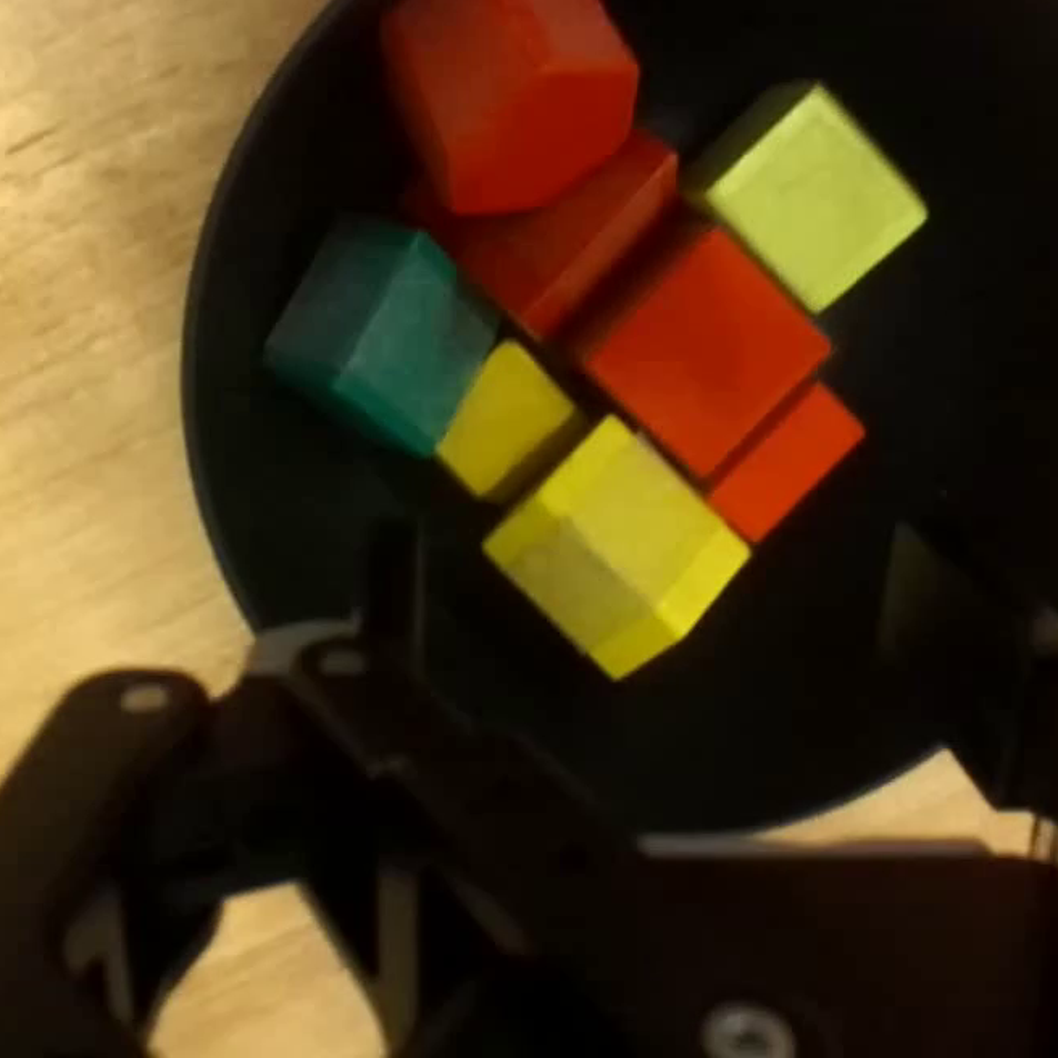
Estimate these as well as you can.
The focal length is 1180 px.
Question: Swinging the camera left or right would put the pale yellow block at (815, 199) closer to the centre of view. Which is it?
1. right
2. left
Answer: 1

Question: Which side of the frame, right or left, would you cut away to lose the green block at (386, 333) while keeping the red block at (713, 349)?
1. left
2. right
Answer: 1

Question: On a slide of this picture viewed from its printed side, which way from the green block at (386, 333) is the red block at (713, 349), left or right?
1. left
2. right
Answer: 2

